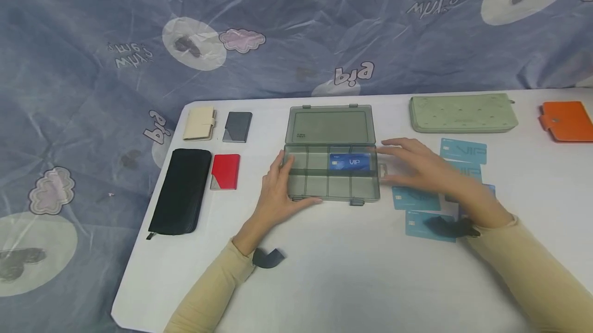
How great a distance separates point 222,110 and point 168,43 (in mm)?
200

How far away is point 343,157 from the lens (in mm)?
493

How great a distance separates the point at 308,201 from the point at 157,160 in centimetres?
43.7

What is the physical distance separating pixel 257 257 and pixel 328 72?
1.597 feet

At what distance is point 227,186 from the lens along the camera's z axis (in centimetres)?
50.6

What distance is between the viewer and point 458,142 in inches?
18.52

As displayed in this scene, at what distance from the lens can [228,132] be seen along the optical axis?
1.858 feet

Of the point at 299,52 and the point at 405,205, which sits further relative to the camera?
the point at 299,52

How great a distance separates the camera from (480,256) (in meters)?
0.350

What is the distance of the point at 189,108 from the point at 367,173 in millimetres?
516

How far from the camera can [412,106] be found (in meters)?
0.511

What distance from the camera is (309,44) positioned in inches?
17.96

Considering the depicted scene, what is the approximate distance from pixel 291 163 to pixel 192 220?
25.3 centimetres

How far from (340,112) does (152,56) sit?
46.0 centimetres

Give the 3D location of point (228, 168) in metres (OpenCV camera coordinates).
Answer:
(-0.148, 0.004, 0.523)

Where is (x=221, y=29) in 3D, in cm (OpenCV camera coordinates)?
(-13.7, -30.4, 43.7)

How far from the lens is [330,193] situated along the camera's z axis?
1.514ft

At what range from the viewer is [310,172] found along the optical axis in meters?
0.492

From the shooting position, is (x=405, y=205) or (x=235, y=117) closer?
(x=405, y=205)

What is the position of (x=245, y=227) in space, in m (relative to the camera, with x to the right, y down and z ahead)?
(-0.085, 0.130, 0.419)

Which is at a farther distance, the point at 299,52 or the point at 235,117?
the point at 235,117
